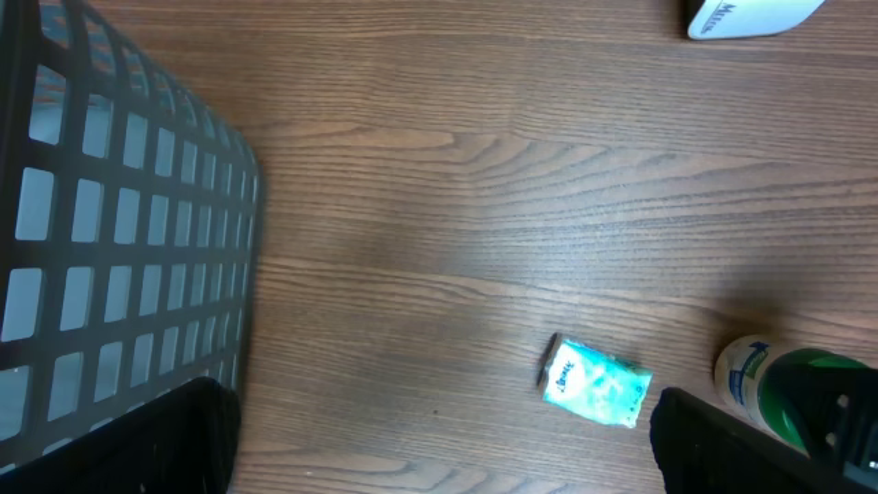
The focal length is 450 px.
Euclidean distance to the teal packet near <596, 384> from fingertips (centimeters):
28
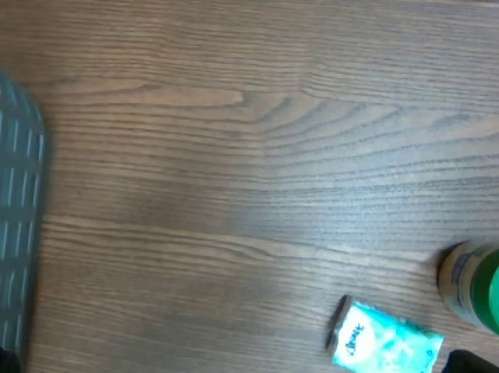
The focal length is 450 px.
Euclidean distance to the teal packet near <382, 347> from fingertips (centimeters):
28
